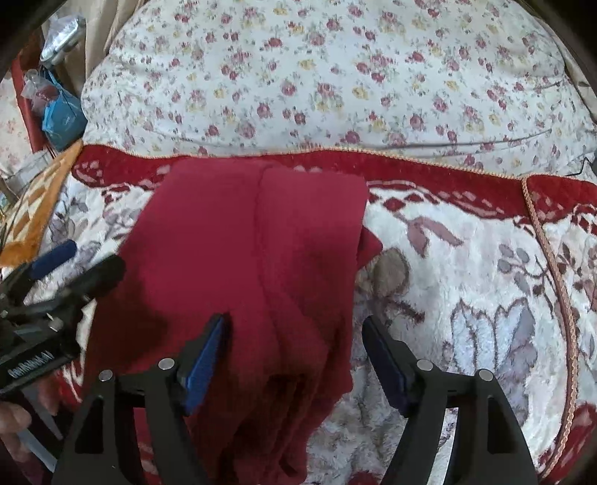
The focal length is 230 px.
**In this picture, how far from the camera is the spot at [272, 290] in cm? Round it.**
approximately 11 cm

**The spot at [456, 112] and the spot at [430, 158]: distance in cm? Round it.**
approximately 11 cm

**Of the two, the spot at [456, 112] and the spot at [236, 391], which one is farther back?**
the spot at [456, 112]

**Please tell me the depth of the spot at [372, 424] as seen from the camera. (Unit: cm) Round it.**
approximately 12 cm

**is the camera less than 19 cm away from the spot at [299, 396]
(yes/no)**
yes

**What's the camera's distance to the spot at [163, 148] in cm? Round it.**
approximately 42 cm

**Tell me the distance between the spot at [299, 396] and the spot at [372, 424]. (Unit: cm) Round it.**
approximately 7 cm

